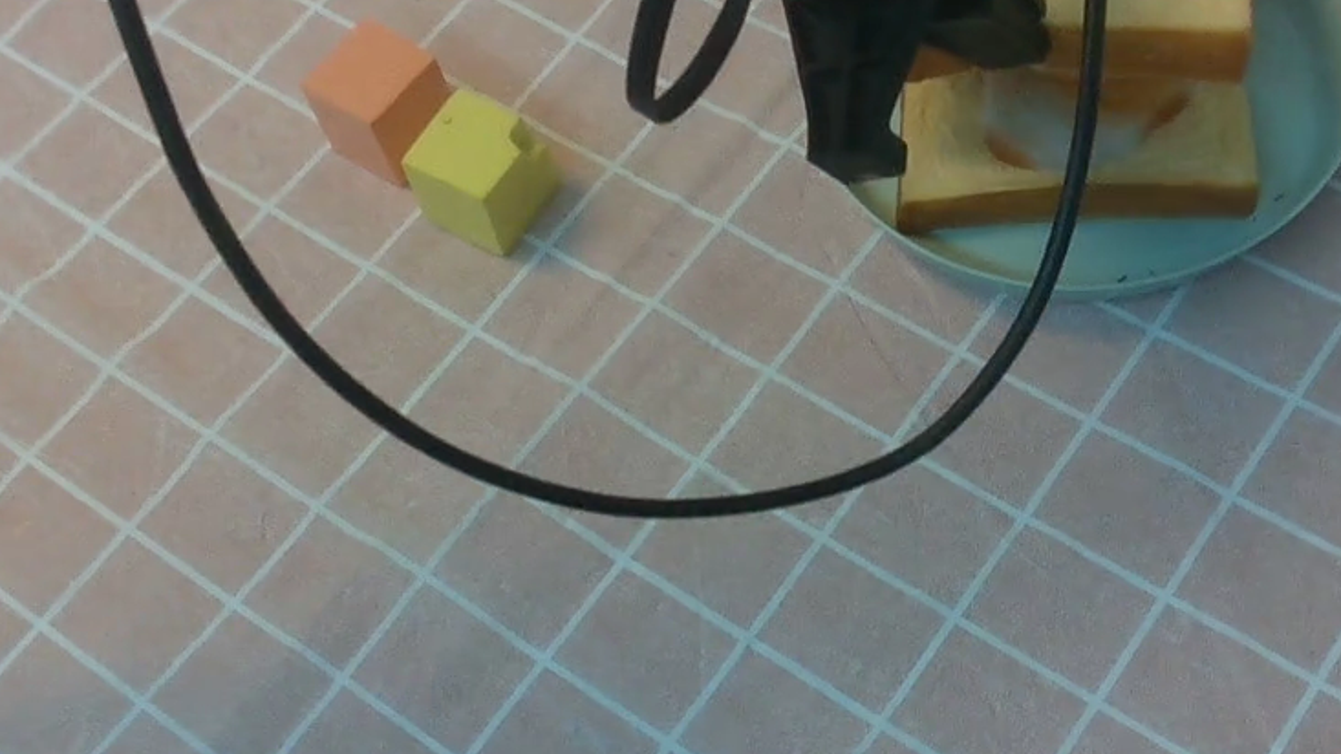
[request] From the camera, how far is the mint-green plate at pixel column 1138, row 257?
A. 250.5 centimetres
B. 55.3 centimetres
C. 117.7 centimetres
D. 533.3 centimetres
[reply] B.
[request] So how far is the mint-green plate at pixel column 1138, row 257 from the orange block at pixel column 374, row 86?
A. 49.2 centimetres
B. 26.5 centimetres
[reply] B.
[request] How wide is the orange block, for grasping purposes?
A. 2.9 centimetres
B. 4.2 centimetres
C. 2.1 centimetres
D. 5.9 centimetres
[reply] B.
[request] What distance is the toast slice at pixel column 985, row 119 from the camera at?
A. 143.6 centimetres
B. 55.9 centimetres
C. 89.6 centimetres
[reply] B.
